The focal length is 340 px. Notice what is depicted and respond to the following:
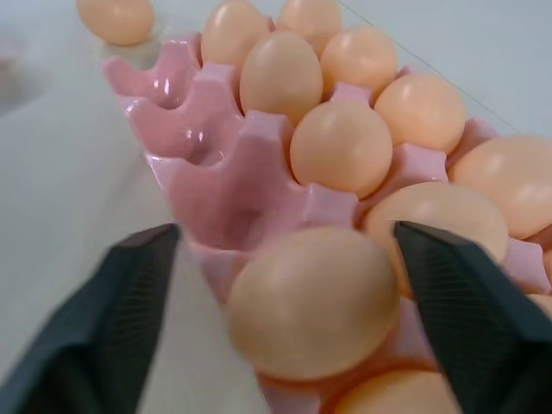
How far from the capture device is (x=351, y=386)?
88 millimetres

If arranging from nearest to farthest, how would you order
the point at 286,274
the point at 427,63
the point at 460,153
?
the point at 286,274 → the point at 460,153 → the point at 427,63

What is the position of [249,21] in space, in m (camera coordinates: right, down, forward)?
(-0.011, -0.097, 0.178)

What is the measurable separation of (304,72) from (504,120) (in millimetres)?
147

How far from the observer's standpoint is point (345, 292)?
0.08m

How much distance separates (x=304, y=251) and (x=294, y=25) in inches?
5.96

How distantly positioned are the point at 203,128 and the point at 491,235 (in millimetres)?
127

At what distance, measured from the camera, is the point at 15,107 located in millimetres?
196

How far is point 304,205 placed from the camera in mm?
124

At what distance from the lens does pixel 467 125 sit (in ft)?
0.50

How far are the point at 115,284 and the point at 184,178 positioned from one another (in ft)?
0.24

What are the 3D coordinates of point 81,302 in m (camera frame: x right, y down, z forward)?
(-0.034, 0.017, 0.061)

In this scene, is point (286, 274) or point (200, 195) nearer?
point (286, 274)

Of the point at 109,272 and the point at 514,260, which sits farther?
the point at 514,260

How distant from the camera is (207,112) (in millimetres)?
163

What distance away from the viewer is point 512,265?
0.377 ft

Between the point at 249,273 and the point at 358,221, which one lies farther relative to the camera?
the point at 358,221

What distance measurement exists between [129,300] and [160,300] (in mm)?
18

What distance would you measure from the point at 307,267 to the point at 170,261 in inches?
1.42

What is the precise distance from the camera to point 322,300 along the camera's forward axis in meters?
0.08

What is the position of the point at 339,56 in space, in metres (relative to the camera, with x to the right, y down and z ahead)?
(0.033, -0.072, 0.164)

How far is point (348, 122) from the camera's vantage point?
0.419ft

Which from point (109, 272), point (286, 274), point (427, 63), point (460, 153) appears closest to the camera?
point (109, 272)
